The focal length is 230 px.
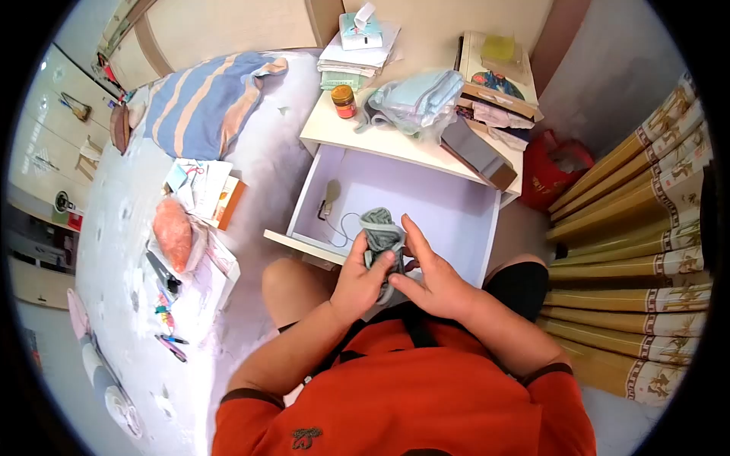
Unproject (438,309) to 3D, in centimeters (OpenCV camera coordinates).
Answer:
(9.2, 11.1, 26.0)

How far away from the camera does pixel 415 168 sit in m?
0.559

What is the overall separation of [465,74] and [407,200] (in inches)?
12.80

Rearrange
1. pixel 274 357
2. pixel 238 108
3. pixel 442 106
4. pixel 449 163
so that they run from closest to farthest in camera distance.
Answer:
pixel 274 357 → pixel 442 106 → pixel 449 163 → pixel 238 108

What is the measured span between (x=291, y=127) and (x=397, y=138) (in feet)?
0.798

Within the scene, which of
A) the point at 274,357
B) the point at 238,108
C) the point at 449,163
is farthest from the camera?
the point at 238,108

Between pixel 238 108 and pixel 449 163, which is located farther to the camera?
pixel 238 108

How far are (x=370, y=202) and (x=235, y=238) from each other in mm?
324

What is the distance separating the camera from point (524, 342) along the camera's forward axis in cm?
21.9

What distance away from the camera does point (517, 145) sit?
38.4 centimetres

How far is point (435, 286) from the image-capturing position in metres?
0.261

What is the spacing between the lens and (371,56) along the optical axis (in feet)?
1.414

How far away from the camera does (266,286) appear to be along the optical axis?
1.435ft

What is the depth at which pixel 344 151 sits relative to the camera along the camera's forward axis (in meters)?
0.607

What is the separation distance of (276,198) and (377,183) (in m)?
0.249

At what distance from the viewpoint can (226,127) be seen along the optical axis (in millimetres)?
461

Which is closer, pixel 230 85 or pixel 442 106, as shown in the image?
pixel 442 106

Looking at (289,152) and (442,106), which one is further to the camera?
(289,152)

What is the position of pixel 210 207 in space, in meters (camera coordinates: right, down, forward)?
(-0.314, -0.023, 0.407)

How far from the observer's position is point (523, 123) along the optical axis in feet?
1.191

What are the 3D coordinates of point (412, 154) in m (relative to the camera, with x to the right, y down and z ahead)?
(0.093, -0.121, 0.424)

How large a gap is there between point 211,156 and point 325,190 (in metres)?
0.304

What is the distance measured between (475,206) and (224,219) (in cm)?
56.2
